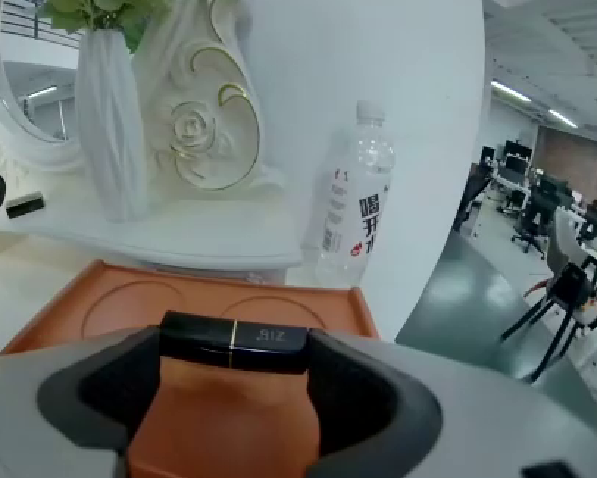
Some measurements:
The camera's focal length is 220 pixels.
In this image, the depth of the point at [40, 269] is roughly 20.0 centimetres.
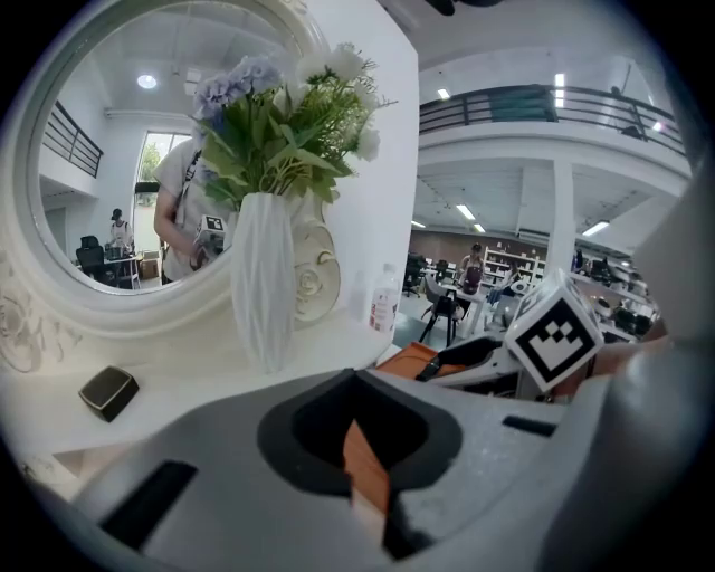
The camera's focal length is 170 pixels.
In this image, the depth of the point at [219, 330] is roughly 19.8 centimetres.
